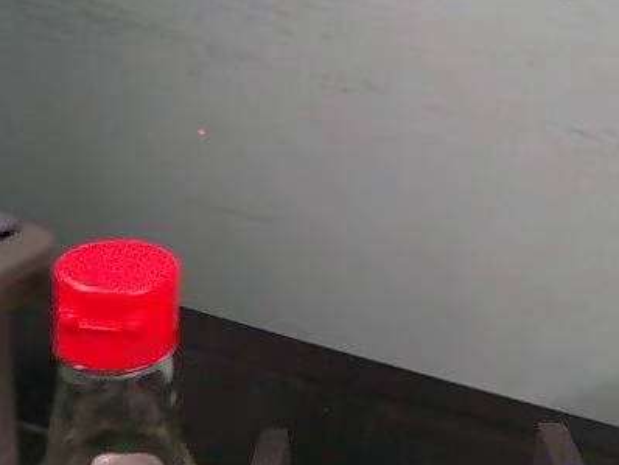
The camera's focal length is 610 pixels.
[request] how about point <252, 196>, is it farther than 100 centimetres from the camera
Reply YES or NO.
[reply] NO
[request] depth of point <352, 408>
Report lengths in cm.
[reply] Its depth is about 37.8 centimetres.
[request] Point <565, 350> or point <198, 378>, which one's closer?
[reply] Looks like point <198, 378>.
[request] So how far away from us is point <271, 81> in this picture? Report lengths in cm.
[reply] I'd say 68.4 centimetres.
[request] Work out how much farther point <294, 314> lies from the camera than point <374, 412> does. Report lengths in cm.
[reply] Around 40.8 centimetres deeper.
